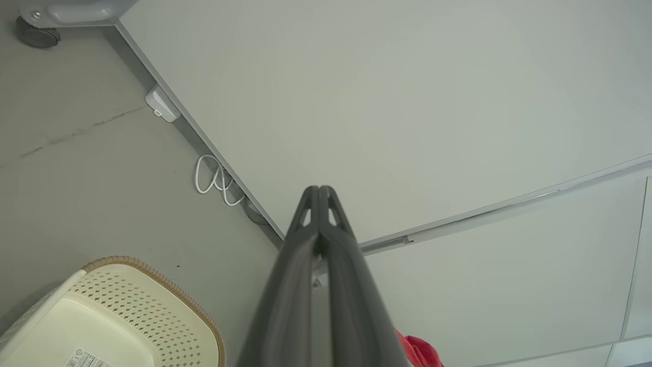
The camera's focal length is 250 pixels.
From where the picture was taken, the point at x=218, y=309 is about 66 centimetres away.
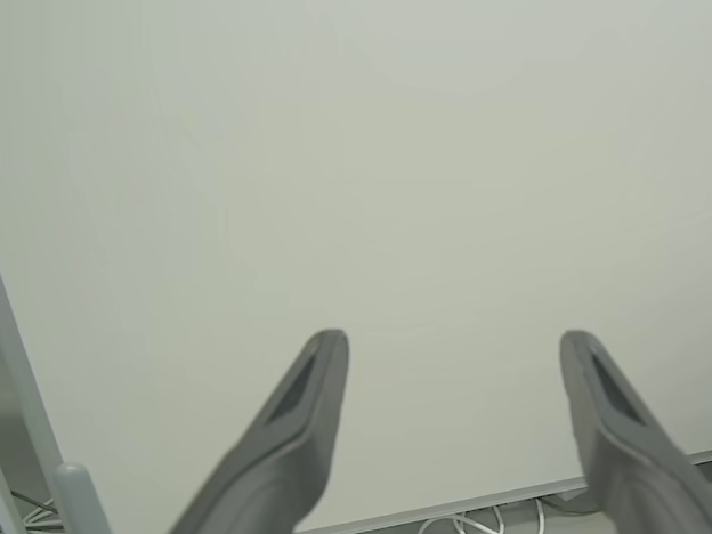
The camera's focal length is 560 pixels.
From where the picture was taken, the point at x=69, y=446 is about 76 centimetres away.
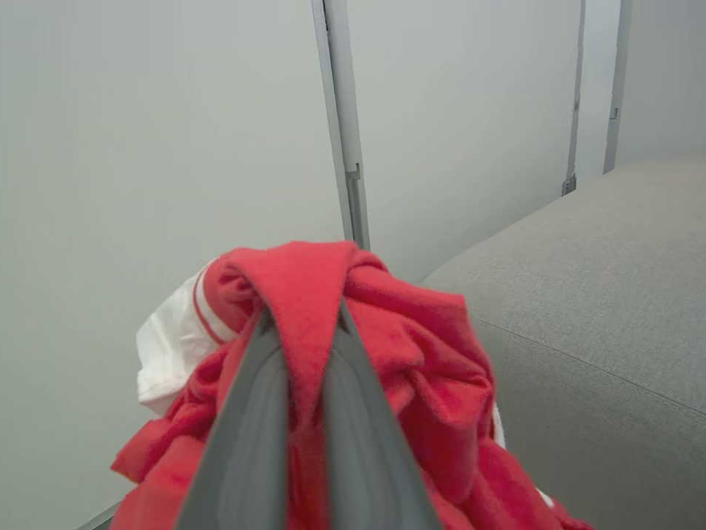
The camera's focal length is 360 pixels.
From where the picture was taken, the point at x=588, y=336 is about 44 centimetres away.
